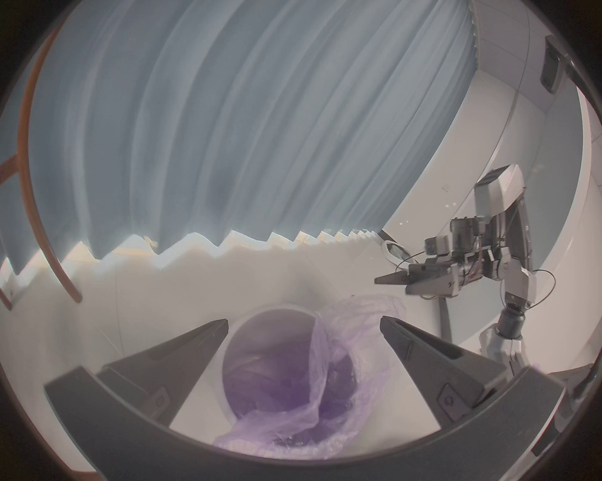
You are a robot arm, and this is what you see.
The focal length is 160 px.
### How far is the spot at (262, 277) from me, looking through this camera? Give it in centimetres. Return JSON.
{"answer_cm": 64.0}

### Going by depth from the camera, is the spot at (247, 144) the nearer one relative to the spot at (397, 250)? Return JSON.
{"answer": true}

### Check if the spot at (419, 116) is closer to camera than the spot at (411, 240). Return JSON.
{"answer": true}

### How far away does the spot at (197, 202) sit from the point where this was shot? Give it in centimetres. Return JSON.
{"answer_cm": 46.1}

